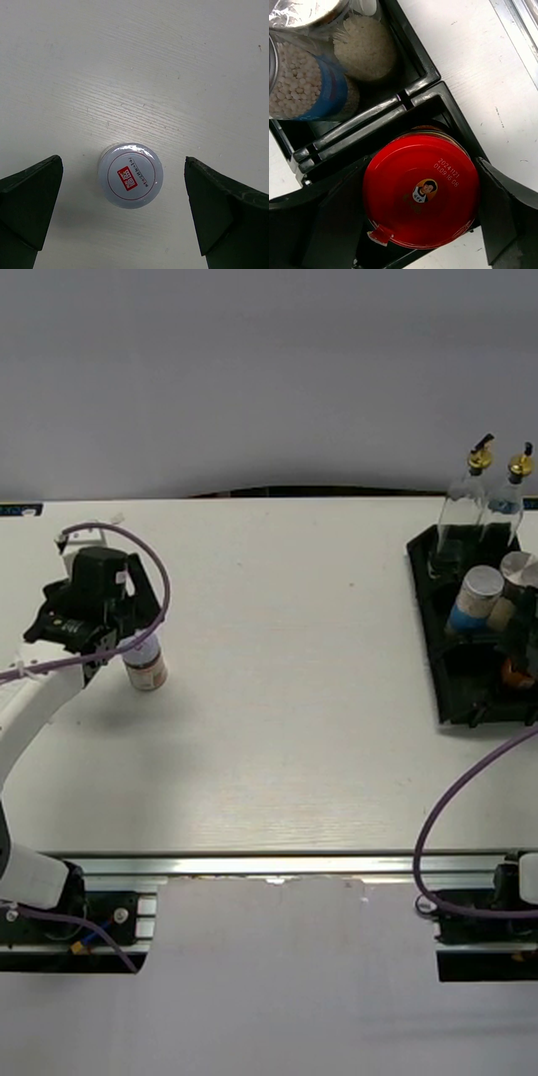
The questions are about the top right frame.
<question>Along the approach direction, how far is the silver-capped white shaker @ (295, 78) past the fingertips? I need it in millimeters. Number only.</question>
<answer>34</answer>
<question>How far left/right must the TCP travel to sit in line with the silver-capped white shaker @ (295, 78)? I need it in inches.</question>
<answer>left: 3.2</answer>
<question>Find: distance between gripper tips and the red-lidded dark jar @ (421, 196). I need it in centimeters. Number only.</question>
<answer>4.2</answer>
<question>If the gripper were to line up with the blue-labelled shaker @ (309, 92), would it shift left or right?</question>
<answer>left</answer>
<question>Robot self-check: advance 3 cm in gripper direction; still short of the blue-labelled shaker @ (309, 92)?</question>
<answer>Yes</answer>
